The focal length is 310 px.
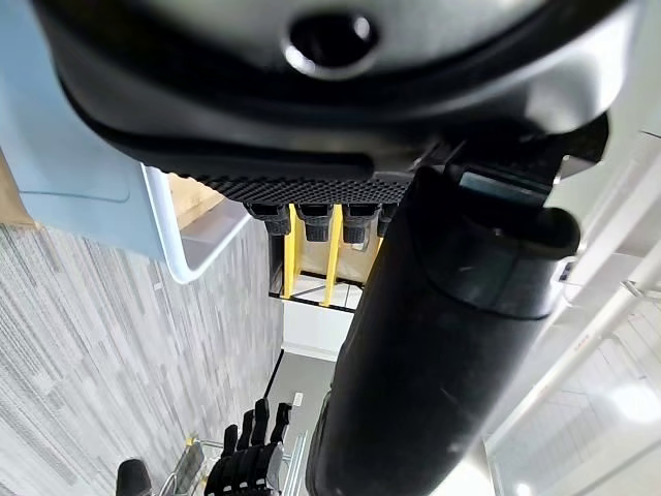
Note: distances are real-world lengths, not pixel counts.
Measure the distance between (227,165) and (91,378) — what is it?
1244 mm

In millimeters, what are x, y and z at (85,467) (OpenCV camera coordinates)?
(-824, 651, 982)

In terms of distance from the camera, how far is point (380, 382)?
0.219ft

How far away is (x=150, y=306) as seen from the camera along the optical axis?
3.944 ft

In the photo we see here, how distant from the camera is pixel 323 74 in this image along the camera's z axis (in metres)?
0.045

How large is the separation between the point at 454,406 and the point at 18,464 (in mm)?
1181

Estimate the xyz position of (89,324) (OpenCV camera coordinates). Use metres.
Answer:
(-0.760, 0.189, 0.931)

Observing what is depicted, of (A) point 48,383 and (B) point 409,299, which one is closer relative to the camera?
(B) point 409,299

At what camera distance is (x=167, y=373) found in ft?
4.554

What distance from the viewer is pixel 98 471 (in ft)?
3.419

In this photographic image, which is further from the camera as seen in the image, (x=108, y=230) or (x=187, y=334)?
(x=187, y=334)

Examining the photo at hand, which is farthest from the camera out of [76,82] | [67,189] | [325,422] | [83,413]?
[83,413]

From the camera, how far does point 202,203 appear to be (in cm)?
73.7

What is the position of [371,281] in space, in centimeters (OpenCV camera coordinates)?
(0.6, 0.5, 7.1)

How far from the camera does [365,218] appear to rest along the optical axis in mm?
133

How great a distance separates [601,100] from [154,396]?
163.3 centimetres

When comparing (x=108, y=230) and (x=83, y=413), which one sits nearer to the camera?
(x=108, y=230)

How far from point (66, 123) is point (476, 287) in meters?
0.616

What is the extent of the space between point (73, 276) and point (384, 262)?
1095 millimetres

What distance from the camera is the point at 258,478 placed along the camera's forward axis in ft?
1.166

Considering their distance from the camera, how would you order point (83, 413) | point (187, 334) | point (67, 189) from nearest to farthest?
point (67, 189), point (83, 413), point (187, 334)

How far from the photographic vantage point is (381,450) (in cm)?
7.2

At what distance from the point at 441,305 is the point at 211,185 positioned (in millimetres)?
68
